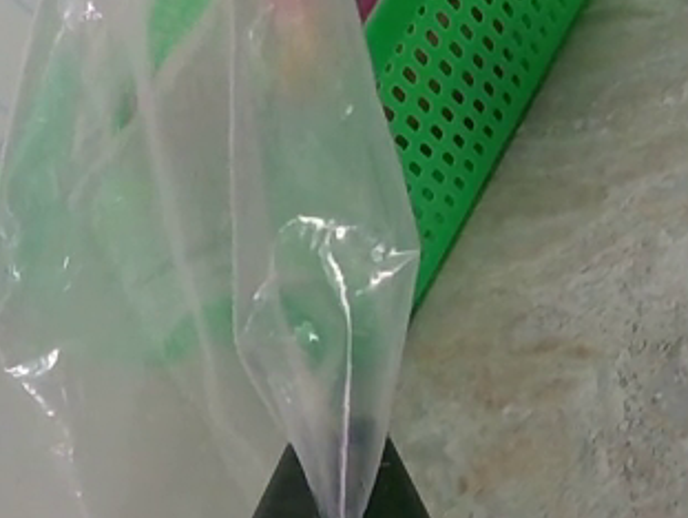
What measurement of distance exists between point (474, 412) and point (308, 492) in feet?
0.704

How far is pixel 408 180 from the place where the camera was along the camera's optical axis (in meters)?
0.290

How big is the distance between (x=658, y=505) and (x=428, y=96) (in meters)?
0.138

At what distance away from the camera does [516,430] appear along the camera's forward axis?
27.1cm

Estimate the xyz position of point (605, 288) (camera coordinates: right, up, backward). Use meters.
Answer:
(0.081, -0.009, -0.272)

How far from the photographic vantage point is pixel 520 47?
309mm

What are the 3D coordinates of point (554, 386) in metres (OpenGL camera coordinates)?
(0.064, -0.038, -0.269)

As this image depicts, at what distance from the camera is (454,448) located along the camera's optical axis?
0.935 feet

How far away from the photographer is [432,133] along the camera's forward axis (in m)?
0.293

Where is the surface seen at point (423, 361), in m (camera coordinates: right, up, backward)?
(0.028, -0.035, -0.311)

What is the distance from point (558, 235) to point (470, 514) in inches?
3.71

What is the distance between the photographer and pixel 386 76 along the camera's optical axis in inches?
10.40

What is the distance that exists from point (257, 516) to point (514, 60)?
0.262 metres

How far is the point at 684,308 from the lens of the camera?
0.822 feet

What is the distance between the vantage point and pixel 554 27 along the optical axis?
1.046ft

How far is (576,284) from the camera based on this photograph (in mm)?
280

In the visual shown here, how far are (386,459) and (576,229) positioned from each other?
220 millimetres

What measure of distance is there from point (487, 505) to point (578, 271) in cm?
7.8
